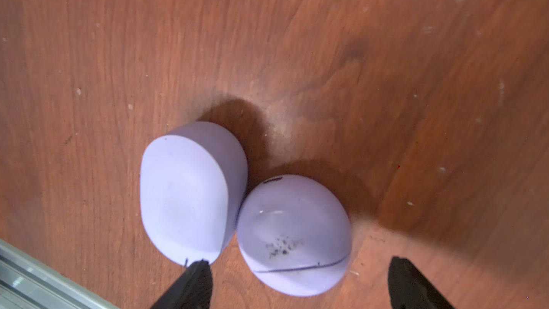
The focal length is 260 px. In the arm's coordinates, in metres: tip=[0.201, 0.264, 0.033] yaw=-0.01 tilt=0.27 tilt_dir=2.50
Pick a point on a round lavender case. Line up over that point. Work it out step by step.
Round lavender case: pixel (292, 234)
Spot straight below the gripper: (304, 274)
Offset right in the image ≈ -0.005 m
Offset up in the image ≈ 0.014 m
Image right, in the arm's axes = (cos(yaw), sin(yaw)) = (cos(-0.01), sin(-0.01)) = (1.000, -0.010)
Image up, in the arm's axes = (-sin(yaw), cos(yaw)) = (0.010, 1.000)
Move = offset right * image right + offset up * image up = -0.005 * (1.000, -0.010) + 0.014 * (0.010, 1.000) = (-0.005, 0.014) m
Target = tip + move = (0.201, 0.264) + (-0.005, 0.014) = (0.196, 0.278) m
Length of the move = sqrt((-0.005)^2 + 0.014^2) = 0.015 m
Lined up already (within 0.02 m)? 0.015 < 0.02, so yes
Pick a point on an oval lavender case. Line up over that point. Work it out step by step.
Oval lavender case: pixel (189, 198)
Spot straight below the gripper: (304, 274)
Offset right in the image ≈ -0.045 m
Offset up in the image ≈ 0.024 m
Image right, in the arm's axes = (cos(yaw), sin(yaw)) = (cos(-0.01), sin(-0.01)) = (1.000, -0.010)
Image up, in the arm's axes = (-sin(yaw), cos(yaw)) = (0.010, 1.000)
Move = offset right * image right + offset up * image up = -0.045 * (1.000, -0.010) + 0.024 * (0.010, 1.000) = (-0.045, 0.024) m
Target = tip + move = (0.201, 0.264) + (-0.045, 0.024) = (0.156, 0.288) m
Length of the move = sqrt((-0.045)^2 + 0.024^2) = 0.051 m
Lined up already (within 0.02 m)? 0.051 >= 0.02, so no
